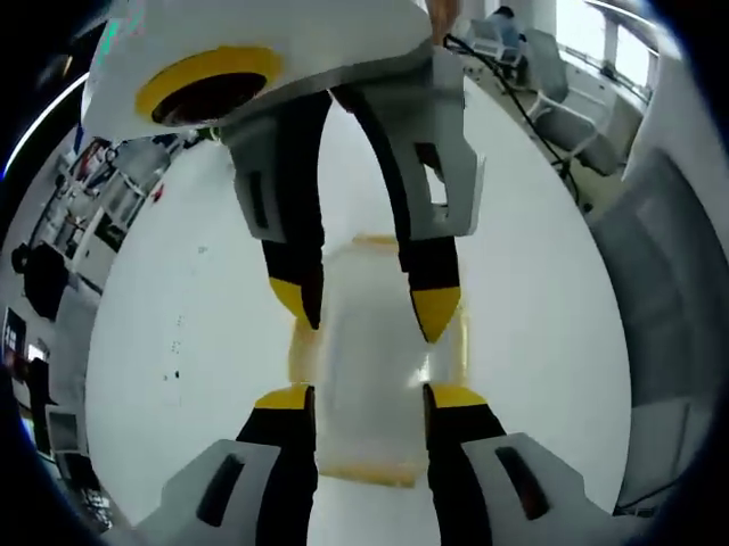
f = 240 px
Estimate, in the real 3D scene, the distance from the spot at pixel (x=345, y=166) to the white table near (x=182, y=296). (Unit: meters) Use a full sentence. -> The estimated distance from the white table near (x=182, y=296) to the spot at pixel (x=345, y=166) is 0.340 m.
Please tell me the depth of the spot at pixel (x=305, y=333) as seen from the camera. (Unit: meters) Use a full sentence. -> The camera depth at the spot at pixel (x=305, y=333) is 0.240 m.
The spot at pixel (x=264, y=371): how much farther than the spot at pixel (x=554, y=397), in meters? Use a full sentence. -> The additional distance from the camera to the spot at pixel (x=264, y=371), beyond the spot at pixel (x=554, y=397), is 0.065 m.
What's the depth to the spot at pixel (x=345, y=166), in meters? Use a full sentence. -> The range from the camera to the spot at pixel (x=345, y=166) is 0.364 m.
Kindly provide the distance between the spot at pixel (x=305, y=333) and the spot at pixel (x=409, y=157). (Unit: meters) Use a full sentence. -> The spot at pixel (x=409, y=157) lies at a distance from the spot at pixel (x=305, y=333) of about 0.214 m.
